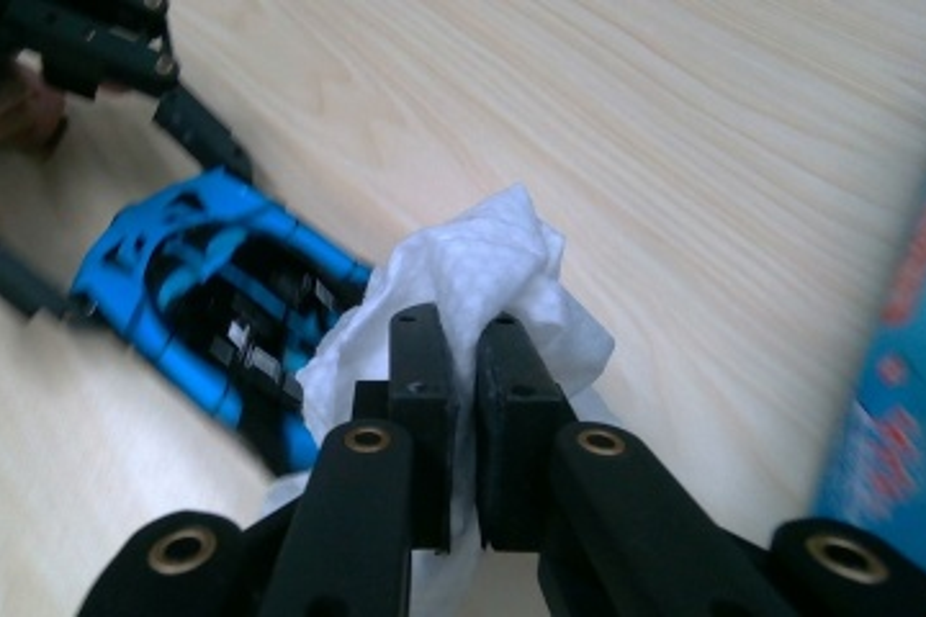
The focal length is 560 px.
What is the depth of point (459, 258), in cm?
9.8
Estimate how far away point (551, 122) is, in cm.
22.4
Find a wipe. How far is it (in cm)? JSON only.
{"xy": [477, 263], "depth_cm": 9.7}
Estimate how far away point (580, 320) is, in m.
0.102
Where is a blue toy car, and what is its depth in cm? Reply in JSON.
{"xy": [219, 286], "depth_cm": 17.3}
